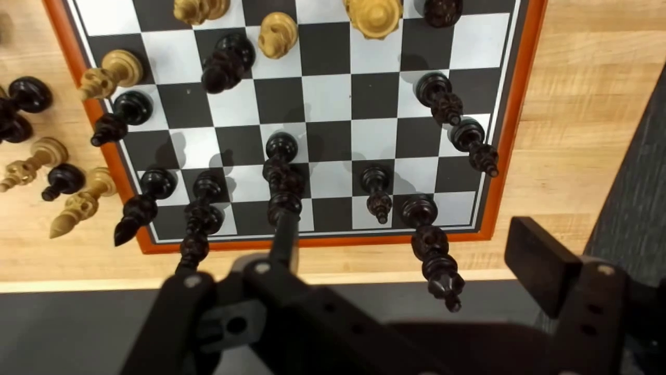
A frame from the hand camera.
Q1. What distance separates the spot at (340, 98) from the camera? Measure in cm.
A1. About 31.7 cm.

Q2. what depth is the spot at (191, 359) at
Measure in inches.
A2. It's 3.3 in away.

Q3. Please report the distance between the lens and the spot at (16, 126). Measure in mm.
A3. About 338 mm.

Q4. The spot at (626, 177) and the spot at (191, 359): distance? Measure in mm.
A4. The distance is about 1979 mm.

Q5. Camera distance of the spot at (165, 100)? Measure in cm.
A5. Maybe 31.7 cm.

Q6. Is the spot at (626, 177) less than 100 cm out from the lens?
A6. No.

